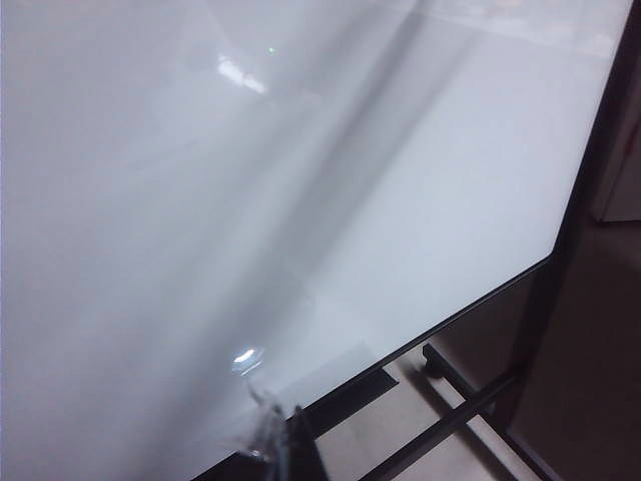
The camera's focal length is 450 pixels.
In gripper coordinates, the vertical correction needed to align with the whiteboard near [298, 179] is 2 inches down.
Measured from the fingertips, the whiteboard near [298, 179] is 11 inches away.
